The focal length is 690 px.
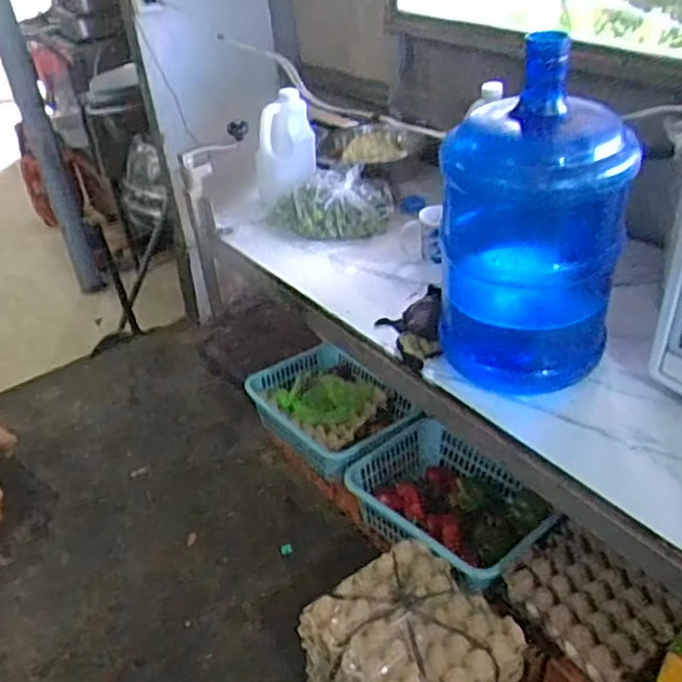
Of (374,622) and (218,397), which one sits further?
(218,397)

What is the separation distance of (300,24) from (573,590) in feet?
4.690

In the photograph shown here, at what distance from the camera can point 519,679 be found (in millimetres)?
1306

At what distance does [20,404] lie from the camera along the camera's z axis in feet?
7.433

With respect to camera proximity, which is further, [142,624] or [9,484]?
[9,484]

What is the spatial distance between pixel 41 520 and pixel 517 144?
1.500m

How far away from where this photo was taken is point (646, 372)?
1003 millimetres

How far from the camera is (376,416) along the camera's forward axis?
1.662m

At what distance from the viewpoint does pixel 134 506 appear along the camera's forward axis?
1822 millimetres

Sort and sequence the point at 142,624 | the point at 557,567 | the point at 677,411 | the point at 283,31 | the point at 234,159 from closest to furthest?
the point at 677,411 → the point at 557,567 → the point at 142,624 → the point at 283,31 → the point at 234,159

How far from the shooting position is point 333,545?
169.1 centimetres

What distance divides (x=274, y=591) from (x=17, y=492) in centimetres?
74.7

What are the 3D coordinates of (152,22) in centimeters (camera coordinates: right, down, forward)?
(-51.4, -86.7, 187.1)

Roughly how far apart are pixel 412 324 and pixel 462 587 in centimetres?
51.0

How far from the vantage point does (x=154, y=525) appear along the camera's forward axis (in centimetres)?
177.6

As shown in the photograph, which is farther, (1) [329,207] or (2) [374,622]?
(1) [329,207]

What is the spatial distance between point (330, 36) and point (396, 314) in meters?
0.839

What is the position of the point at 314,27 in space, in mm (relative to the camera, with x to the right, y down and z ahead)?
(-64, -771, 1688)

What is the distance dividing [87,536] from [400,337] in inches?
42.21

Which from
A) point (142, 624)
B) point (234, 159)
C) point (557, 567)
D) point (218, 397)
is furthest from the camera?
point (218, 397)

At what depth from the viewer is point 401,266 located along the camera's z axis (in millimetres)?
1329

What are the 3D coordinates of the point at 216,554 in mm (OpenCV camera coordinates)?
(-309, 530, 1704)

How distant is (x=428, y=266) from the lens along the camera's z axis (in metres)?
1.285
